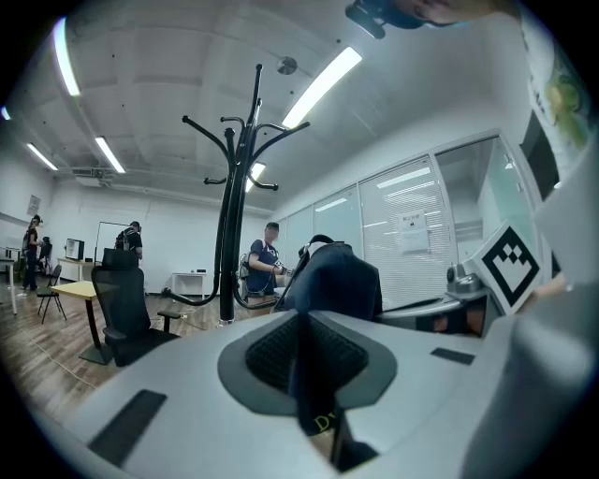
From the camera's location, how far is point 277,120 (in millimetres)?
2227

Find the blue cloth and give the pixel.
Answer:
(339, 280)

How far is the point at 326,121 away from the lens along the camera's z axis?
81.63 inches

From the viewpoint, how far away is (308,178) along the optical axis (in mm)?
3219

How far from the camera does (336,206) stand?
2387mm

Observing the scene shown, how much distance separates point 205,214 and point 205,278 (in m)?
1.85

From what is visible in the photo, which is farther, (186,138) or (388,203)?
(186,138)

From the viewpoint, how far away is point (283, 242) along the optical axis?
373.8 centimetres

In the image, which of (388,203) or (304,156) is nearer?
(388,203)

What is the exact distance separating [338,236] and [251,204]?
10.505 ft

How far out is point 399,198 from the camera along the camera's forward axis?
1.49 m

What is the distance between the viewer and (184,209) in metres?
3.40

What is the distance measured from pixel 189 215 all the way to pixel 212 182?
4.27m

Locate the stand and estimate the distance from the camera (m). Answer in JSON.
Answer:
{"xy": [226, 235], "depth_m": 0.299}

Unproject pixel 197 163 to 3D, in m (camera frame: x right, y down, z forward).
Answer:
(-2.749, -2.066, 3.060)

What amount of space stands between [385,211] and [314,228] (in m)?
1.42

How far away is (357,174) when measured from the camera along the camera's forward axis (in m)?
2.07

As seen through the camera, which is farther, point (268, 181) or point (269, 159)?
point (268, 181)

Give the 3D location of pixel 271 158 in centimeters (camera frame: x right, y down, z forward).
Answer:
(-66.7, -195.3, 309.8)
